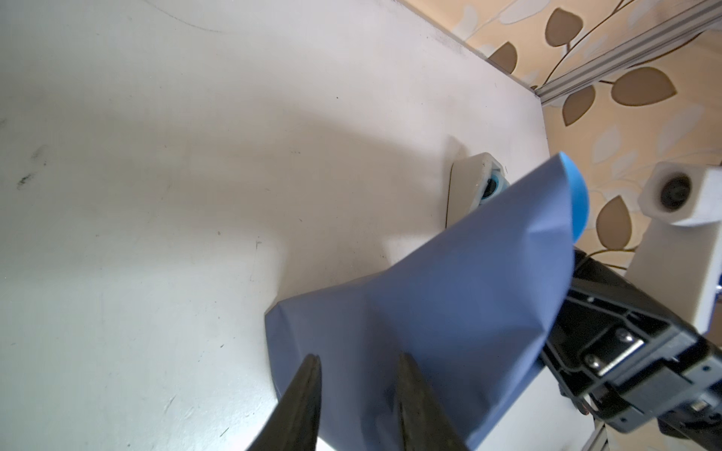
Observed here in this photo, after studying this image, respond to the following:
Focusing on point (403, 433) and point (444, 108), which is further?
point (444, 108)

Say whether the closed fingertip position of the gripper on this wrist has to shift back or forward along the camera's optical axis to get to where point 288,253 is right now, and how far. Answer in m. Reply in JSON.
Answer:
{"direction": "forward", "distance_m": 0.124}

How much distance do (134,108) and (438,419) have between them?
0.239 m

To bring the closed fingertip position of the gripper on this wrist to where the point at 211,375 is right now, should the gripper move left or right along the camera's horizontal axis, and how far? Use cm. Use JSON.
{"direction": "left", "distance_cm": 10.4}

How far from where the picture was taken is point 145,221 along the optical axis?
0.167m

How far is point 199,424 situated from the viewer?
0.168 metres

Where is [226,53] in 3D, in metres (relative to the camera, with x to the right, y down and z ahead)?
(-0.114, -0.135, 0.212)

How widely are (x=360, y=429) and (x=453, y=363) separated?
0.047 meters

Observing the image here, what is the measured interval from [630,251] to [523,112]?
0.361 m

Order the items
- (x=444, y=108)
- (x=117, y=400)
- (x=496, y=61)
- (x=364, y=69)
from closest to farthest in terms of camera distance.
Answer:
(x=117, y=400), (x=364, y=69), (x=444, y=108), (x=496, y=61)

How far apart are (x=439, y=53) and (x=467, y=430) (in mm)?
452

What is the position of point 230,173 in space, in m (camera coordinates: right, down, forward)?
(-0.104, -0.038, 0.200)

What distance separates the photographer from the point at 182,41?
0.638 feet

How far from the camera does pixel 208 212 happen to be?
18.8 cm

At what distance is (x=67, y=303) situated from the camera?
0.468 feet

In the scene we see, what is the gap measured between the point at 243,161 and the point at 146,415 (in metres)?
0.171

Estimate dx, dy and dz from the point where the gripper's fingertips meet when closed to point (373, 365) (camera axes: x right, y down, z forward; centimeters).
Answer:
(0.6, 0.0, 0.4)

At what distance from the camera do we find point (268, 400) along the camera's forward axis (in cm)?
19.3

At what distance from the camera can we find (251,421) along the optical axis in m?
0.185

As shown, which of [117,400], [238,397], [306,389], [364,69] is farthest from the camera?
[364,69]

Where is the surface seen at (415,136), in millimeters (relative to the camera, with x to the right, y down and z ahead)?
(73, -109, 334)

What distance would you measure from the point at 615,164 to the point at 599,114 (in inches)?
4.57

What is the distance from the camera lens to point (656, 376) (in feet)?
0.423

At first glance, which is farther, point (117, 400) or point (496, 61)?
point (496, 61)

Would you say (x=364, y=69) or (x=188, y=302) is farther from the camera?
(x=364, y=69)

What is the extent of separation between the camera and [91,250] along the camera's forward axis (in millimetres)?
151

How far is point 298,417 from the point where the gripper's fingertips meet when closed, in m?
0.034
